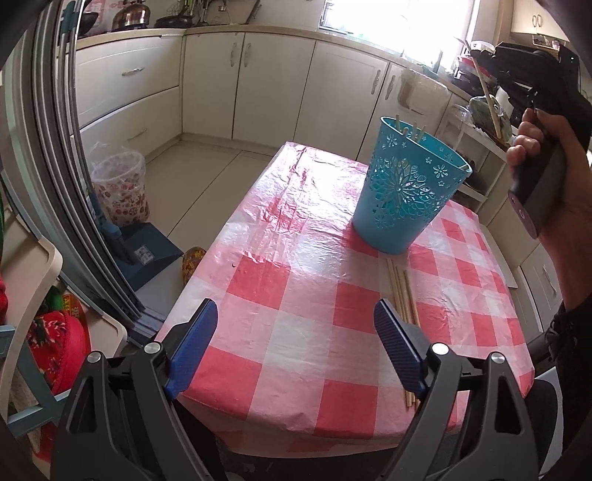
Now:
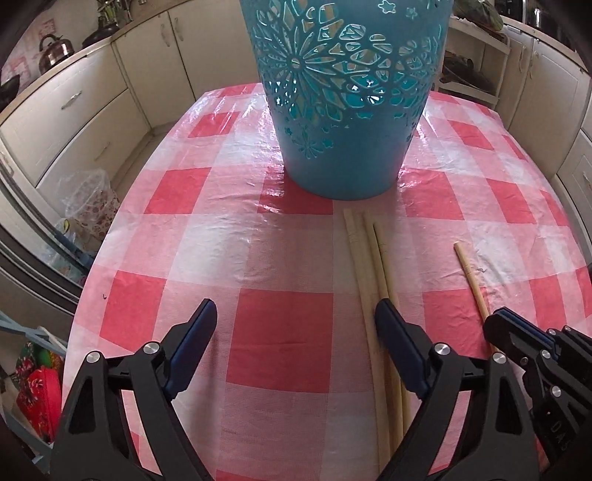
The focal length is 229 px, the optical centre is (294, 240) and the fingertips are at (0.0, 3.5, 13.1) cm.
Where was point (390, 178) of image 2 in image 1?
[407, 247]
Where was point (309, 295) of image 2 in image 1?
[368, 290]
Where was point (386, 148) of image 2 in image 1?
[413, 233]
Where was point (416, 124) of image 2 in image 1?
[428, 224]
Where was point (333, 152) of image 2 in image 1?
[392, 229]
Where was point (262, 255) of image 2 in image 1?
[346, 267]
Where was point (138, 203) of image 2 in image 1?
[255, 211]
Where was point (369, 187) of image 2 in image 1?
[397, 249]
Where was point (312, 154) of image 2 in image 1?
[381, 226]
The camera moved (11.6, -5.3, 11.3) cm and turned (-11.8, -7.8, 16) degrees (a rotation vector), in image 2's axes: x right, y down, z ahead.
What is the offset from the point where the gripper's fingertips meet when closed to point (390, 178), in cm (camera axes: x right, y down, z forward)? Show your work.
Match in image 1: (407, 247)
Lens distortion: too large to triangulate
Estimated depth ≈ 15.0 cm
Right of the camera ≈ 6.9 cm
Down from the camera ≈ -4.5 cm
From the fingertips = (right, down, depth) − fingertips = (6.9, -4.5, 15.0) − (0.0, 3.5, 13.1) = (6.9, -8.0, 1.9) cm
Between the fingers? no
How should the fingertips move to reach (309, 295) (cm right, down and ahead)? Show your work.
Match in image 1: (368, 290)
Lens distortion: too large to triangulate
Estimated depth ≈ 12.4 cm
Right of the camera = (x − centre x) × depth / focal length = (309 − 294) × 12.4 / 229 = 0.8 cm
Down from the camera = (y − centre y) × depth / focal length = (295 − 240) × 12.4 / 229 = 3.0 cm
From the fingertips = (right, down, depth) − fingertips = (0.8, 3.0, 12.4) − (0.0, 3.5, 13.1) = (0.8, -0.5, -0.7) cm
Between the fingers? yes
